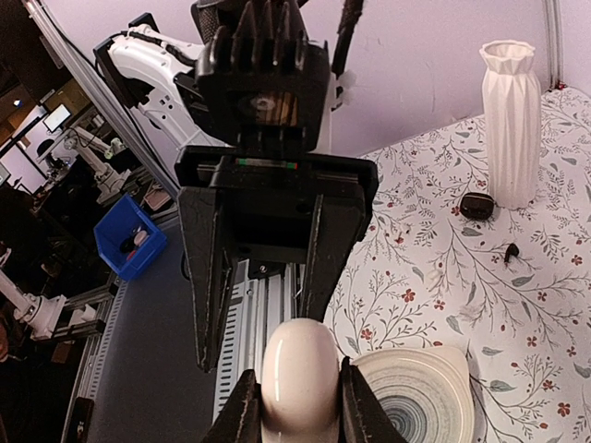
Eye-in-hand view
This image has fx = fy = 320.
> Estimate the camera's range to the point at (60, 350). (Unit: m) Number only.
0.681
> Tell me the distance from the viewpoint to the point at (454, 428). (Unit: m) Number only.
0.254
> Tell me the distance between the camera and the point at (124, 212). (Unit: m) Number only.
0.825
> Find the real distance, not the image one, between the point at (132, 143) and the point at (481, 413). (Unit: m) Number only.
0.827
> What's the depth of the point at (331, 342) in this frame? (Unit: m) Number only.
0.088
